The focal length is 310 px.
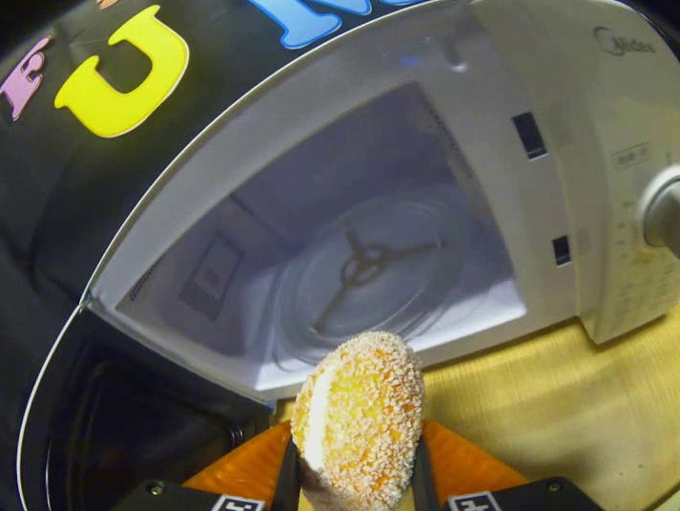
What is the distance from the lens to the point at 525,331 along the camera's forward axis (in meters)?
0.18

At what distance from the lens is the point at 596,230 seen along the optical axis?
97 mm

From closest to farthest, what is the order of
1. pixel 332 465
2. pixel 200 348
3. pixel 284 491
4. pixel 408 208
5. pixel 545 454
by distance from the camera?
pixel 284 491
pixel 332 465
pixel 545 454
pixel 200 348
pixel 408 208

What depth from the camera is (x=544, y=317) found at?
0.561 feet

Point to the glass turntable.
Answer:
(370, 279)

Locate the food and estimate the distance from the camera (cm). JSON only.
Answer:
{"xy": [360, 428], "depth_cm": 9.9}

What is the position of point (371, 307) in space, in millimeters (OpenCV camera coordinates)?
(28, 51, 264)

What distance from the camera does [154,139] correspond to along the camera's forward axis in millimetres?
422

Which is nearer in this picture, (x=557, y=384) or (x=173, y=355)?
(x=557, y=384)

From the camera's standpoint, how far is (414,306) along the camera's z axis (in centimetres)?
23.7

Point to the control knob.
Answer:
(671, 218)

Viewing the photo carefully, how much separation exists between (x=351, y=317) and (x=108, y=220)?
58.4 cm

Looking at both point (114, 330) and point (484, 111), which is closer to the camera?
point (484, 111)

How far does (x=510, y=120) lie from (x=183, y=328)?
0.951ft

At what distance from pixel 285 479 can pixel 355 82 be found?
0.526 ft

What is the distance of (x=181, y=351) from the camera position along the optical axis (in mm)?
226

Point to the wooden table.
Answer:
(658, 403)

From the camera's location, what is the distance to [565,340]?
0.571 feet

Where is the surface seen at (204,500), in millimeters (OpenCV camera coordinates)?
(-41, 76, 53)

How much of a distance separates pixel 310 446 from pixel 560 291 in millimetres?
172

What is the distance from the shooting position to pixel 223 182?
12.5cm
